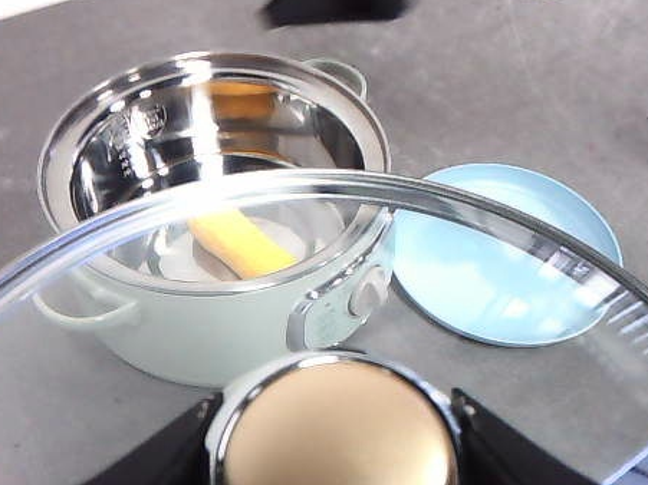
The surface at (134, 273) and the lid located at (556, 266) are 28 cm apart.
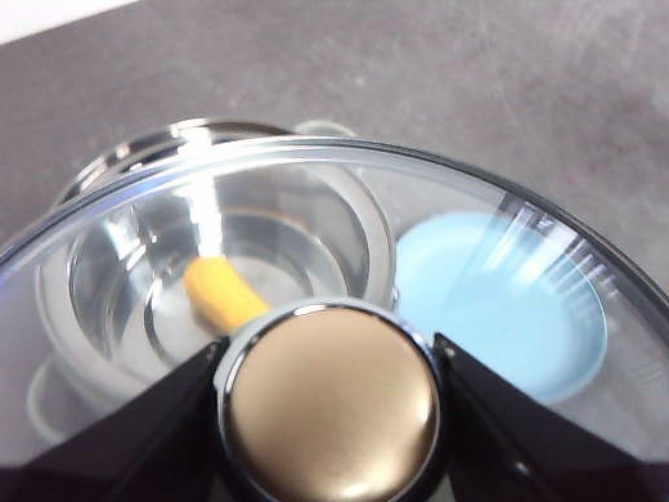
The lid located at (513, 229) and the surface at (52, 233) are 13 cm apart.
